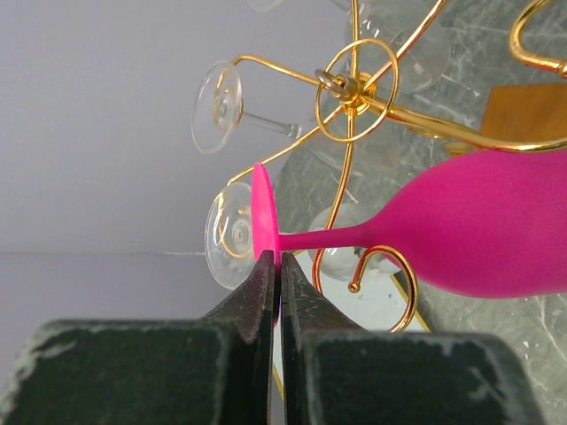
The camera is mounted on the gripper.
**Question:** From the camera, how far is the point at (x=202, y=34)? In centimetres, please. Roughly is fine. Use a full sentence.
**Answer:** In camera coordinates, the point at (x=202, y=34) has a depth of 48 centimeters.

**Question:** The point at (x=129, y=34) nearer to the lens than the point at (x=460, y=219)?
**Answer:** no

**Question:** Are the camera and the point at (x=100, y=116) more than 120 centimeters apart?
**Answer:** no

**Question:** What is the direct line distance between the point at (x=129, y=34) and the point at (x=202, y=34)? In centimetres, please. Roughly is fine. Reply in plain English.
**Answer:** Straight-line distance, the point at (x=129, y=34) to the point at (x=202, y=34): 10 centimeters.

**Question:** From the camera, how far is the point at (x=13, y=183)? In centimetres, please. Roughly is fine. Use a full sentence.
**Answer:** Relative to the camera, the point at (x=13, y=183) sits at a depth of 49 centimeters.

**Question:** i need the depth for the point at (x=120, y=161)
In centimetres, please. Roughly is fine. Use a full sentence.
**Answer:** The image puts the point at (x=120, y=161) at a depth of 55 centimeters.

